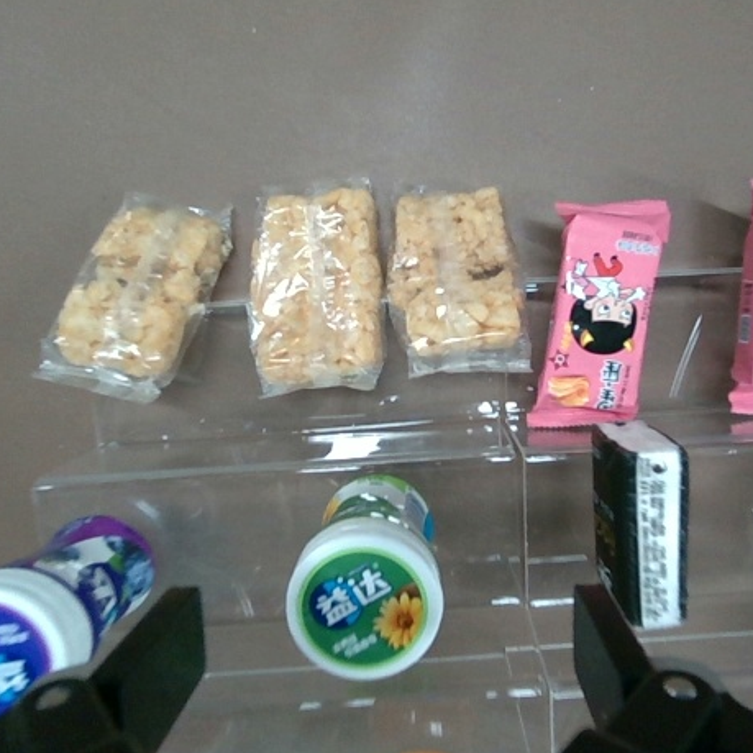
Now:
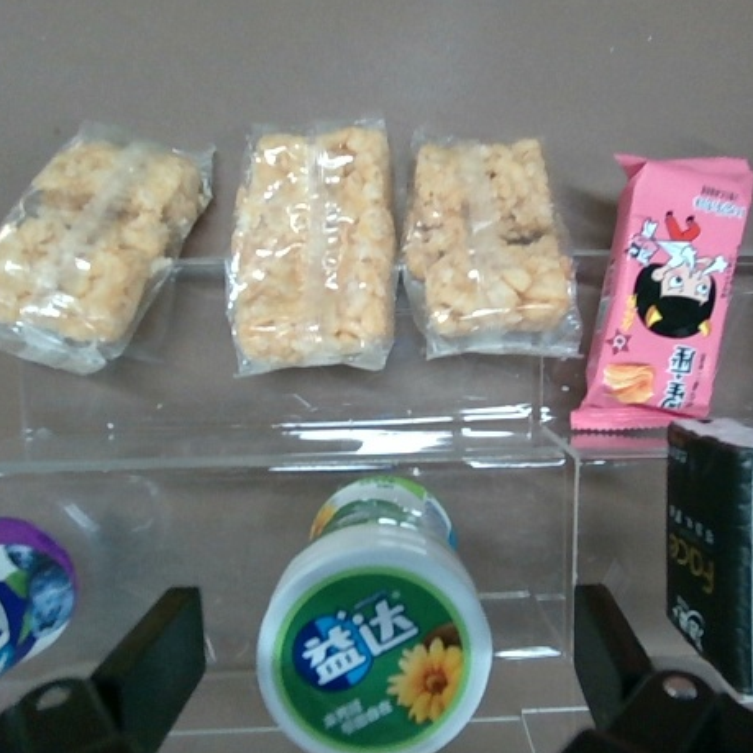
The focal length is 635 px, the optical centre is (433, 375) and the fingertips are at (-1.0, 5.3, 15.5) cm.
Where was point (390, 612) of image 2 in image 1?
[372, 576]
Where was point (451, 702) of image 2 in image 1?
[416, 634]
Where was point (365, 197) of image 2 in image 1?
[354, 249]
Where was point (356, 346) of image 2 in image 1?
[353, 371]
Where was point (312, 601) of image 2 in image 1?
[320, 571]
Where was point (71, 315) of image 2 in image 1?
[132, 358]
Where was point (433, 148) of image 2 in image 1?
[409, 200]
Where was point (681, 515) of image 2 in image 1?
[598, 498]
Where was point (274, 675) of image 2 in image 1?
[298, 621]
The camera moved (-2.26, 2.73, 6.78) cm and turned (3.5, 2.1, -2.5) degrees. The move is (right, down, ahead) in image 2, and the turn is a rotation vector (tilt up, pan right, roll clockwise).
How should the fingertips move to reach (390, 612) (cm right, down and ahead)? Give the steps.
In image 1: (372, 576)
Lens distortion: small
Without the rotation = (372, 576) rotated by (-3.5, -2.1, 2.5) degrees = (337, 617)
Disparity in x = 337 − 390 = -53 px
Pixels from centre = 337 − 433 = -96 px
Depth = (focal length × move right − pixels from centre × move ahead) / disparity = (635 × (-2.26) − (-96) × 6.78) / (-53) = (-1435.1 − (-650.88)) / (-53) = -784.22 / (-53) = 14.8 cm
Right of the camera = (x − centre x) × depth / focal length = (390 − 433) × 14.8 / 635 = -1.0 cm
Down from the camera = (y − centre y) × depth / focal length = (612 − 375) × 14.8 / 635 = 5.5 cm
From the fingertips = (right, down, depth) − fingertips = (-1.0, 5.5, 14.8) − (-1.0, 5.3, 15.5) = (0.0, 0.2, -0.7) cm
Between the fingers? yes
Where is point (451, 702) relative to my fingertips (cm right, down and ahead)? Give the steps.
In image 1: (416, 634)
Lens distortion: small
Without the rotation = (416, 634) rotated by (-3.5, -2.1, 2.5) degrees = (379, 679)
Disparity in x = 379 − 451 = -72 px
Pixels from centre = 379 − 433 = -54 px
Depth = (focal length × move right − pixels from centre × move ahead) / disparity = (635 × (-2.26) − (-54) × 6.78) / (-72) = (-1435.1 − (-366.12)) / (-72) = -1068.98 / (-72) = 14.8 cm
Right of the camera = (x − centre x) × depth / focal length = (451 − 433) × 14.8 / 635 = 0.4 cm
Down from the camera = (y − centre y) × depth / focal length = (702 − 375) × 14.8 / 635 = 7.6 cm
From the fingertips = (right, down, depth) − fingertips = (0.4, 7.6, 14.8) − (-1.0, 5.3, 15.5) = (1.4, 2.3, -0.7) cm
Between the fingers? no
